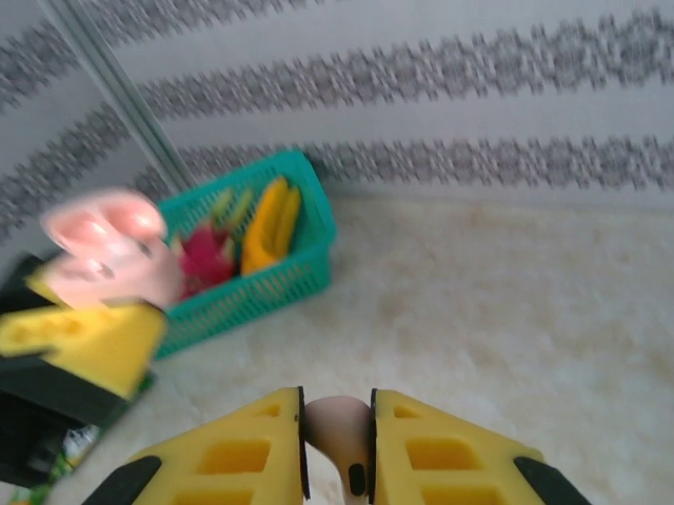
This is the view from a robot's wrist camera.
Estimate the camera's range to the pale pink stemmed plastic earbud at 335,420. 3.6 inches
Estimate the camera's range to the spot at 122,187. 30.1 inches
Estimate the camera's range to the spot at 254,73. 23.9 inches
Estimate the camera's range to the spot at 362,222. 26.0 inches
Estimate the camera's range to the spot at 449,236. 23.1 inches
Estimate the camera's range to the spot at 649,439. 13.9 inches
